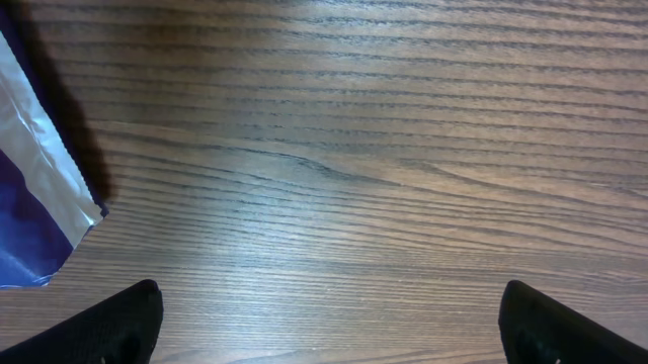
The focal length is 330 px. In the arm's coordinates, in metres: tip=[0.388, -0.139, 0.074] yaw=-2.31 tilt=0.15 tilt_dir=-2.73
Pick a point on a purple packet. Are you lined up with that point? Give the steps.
Purple packet: pixel (51, 210)
Going straight down, the gripper lands at: (301, 170)
Gap right in the image: about -0.093 m
Gap up in the image: about 0.009 m (measured in the arm's xy plane; from this camera angle, the point appears below the landing spot)
Image right, in the arm's axes = (cos(yaw), sin(yaw)) = (cos(-2.31), sin(-2.31)) = (-0.674, -0.739)
Image up, in the arm's axes = (-sin(yaw), cos(yaw)) = (0.739, -0.674)
Move = gap right * image right + gap up * image up = -0.093 * (-0.674, -0.739) + 0.009 * (0.739, -0.674) = (0.069, 0.063) m
Goal = tip + move = (0.388, -0.139) + (0.069, 0.063) = (0.457, -0.076) m
Distance to move = sqrt(0.069^2 + 0.063^2) = 0.093 m
Lined up (within 0.02 m)? 0.093 >= 0.02, so no
